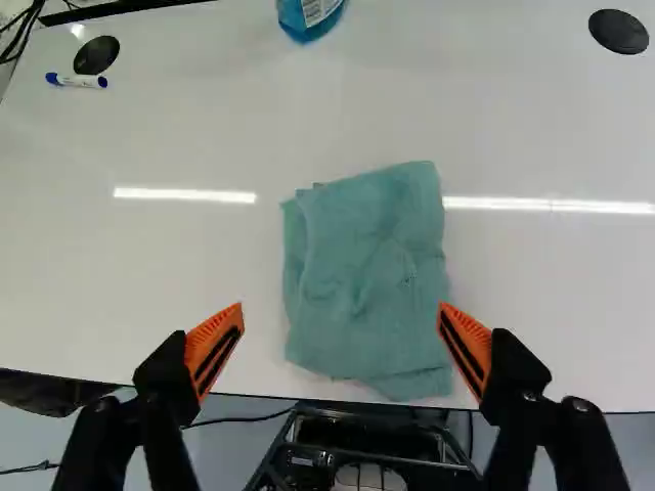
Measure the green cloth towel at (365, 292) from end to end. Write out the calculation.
Real size ≈ 23.0 cm
Endpoints: (361, 175), (369, 383)
Apparent size = √((369 - 361)² + (383 - 175)²) = 208 px
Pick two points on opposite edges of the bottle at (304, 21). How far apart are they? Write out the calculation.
Real size ≈ 8.6 cm
Endpoints: (278, 21), (337, 21)
Apparent size = 337 - 278 = 59 px
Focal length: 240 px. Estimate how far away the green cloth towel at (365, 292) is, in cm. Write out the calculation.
Distance = focal length · real size / apparent size = 240 · 23.0 / 208 = 26.5 cm
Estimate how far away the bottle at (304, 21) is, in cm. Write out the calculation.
Distance = focal length · real size / apparent size = 240 · 8.6 / 59 = 35.0 cm
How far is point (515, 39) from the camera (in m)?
0.335
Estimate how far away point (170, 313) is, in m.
0.293
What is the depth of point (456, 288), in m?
0.271
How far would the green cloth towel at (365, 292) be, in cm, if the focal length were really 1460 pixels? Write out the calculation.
Distance = focal length · real size / apparent size = 1460 · 23.0 / 208 = 161.4 cm
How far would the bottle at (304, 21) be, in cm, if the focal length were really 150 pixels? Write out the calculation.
Distance = focal length · real size / apparent size = 150 · 8.6 / 59 = 21.9 cm
